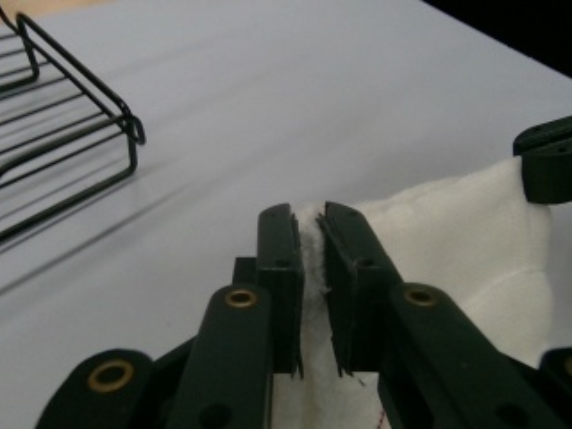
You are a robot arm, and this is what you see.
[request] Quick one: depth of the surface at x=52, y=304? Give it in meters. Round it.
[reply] 0.17 m
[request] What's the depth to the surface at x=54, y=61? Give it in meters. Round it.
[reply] 0.25 m
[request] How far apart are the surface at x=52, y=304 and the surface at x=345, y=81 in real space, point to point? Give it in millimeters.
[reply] 265 mm
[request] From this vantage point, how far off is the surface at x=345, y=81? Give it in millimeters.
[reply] 323 mm
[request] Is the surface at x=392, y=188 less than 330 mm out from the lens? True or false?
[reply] true
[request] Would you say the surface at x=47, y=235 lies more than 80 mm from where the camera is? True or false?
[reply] true
